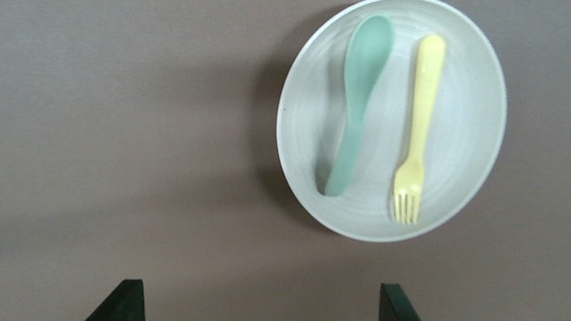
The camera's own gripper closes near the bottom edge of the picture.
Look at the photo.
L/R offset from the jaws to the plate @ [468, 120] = Right by 17.3 cm.
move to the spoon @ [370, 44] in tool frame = Right by 7.4 cm, up by 13.4 cm, forward by 15.8 cm.
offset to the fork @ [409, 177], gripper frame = Right by 11.9 cm, up by 2.6 cm, forward by 19.4 cm.
